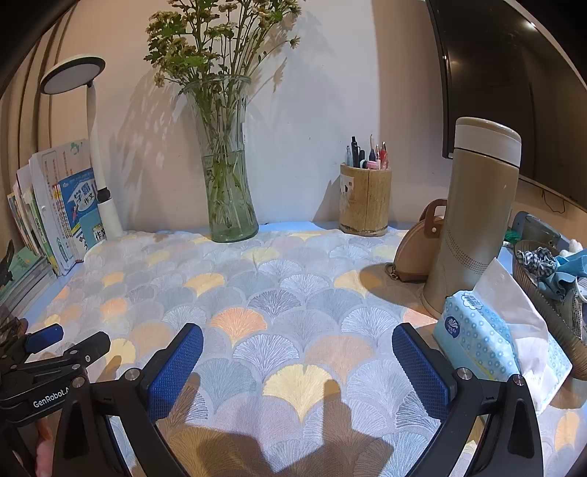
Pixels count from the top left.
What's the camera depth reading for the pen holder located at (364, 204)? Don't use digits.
Three hundred fifty-six millimetres
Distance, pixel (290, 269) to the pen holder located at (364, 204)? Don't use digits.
One hundred sixty-eight millimetres
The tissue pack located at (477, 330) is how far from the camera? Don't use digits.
One hundred twenty-two millimetres
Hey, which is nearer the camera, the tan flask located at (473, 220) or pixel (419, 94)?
The tan flask located at (473, 220)
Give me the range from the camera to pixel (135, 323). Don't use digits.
Two hundred fifteen millimetres
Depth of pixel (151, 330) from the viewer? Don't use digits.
Two hundred eight millimetres
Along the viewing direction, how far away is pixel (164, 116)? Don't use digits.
Three hundred fifty-four millimetres
